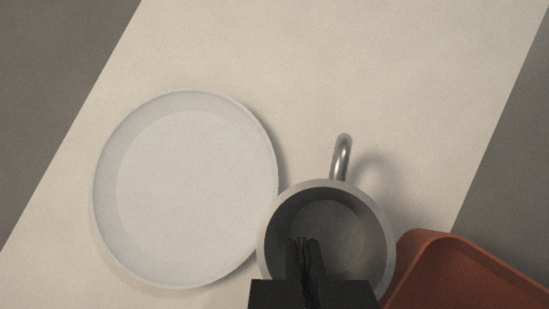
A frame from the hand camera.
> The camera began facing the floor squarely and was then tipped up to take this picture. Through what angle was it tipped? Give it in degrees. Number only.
14
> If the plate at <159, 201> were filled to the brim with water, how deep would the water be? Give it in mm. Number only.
9
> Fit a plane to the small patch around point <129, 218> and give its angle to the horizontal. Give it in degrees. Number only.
0
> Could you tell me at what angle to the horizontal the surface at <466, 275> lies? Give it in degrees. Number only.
0
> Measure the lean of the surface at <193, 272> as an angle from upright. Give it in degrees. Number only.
62
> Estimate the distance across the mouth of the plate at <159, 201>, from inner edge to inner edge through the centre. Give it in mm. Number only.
161
